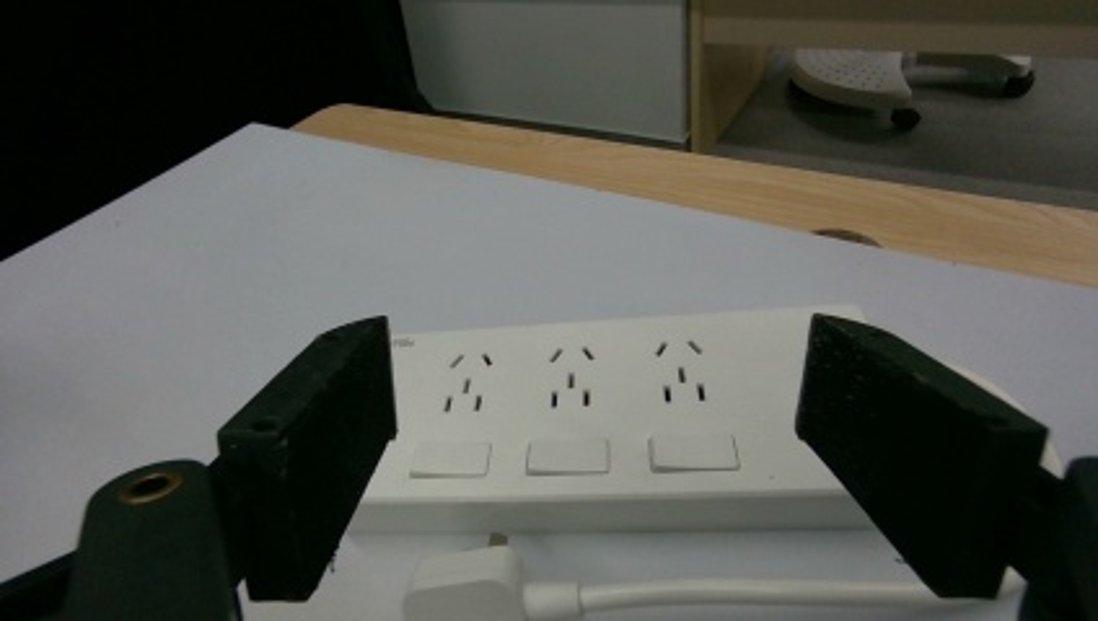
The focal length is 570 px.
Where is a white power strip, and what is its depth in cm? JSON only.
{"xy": [599, 425], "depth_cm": 21.1}
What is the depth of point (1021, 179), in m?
1.26
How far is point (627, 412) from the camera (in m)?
0.21
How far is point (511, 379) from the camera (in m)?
0.23
